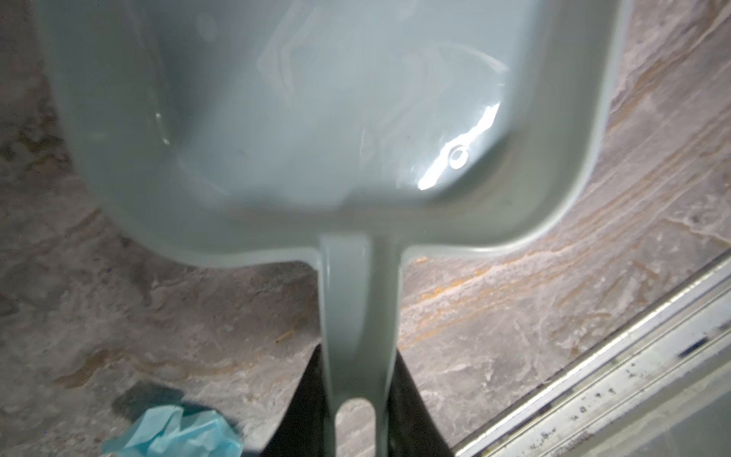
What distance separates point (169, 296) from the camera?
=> about 9.3 cm
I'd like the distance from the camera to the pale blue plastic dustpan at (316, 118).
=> about 7.4 cm
